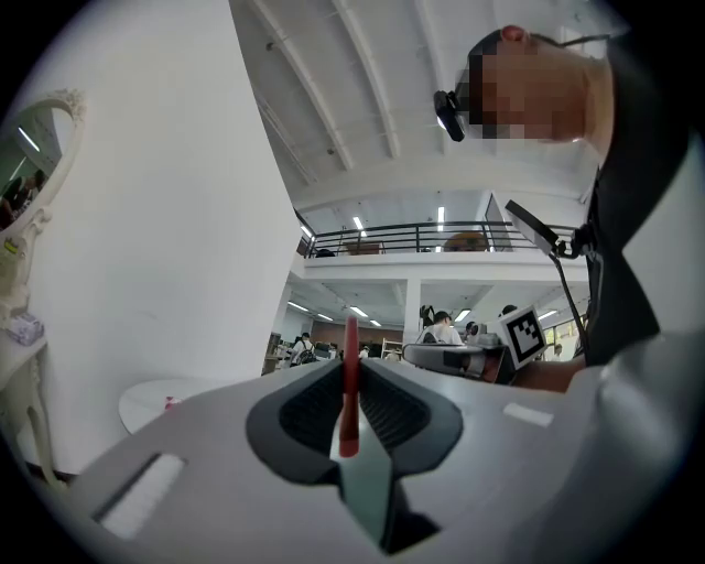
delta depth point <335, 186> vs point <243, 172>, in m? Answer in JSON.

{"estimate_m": 3.97}

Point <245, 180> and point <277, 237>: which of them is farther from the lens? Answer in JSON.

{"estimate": "point <277, 237>"}

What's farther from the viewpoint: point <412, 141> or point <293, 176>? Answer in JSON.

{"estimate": "point <293, 176>"}

